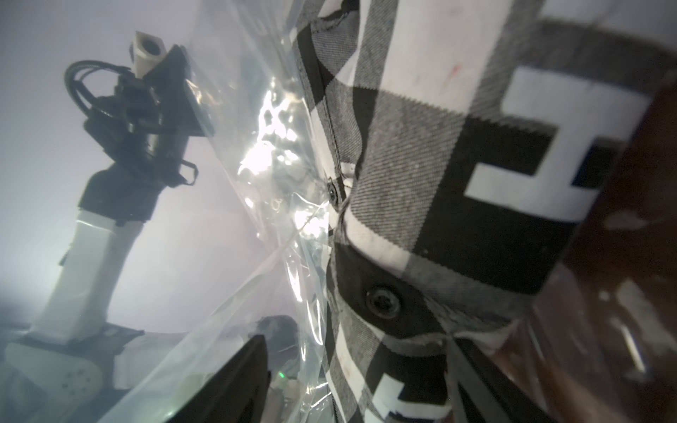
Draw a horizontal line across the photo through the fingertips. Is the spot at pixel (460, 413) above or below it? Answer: Below
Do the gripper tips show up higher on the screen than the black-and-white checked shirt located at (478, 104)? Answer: No
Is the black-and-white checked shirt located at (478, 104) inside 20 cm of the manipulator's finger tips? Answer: Yes
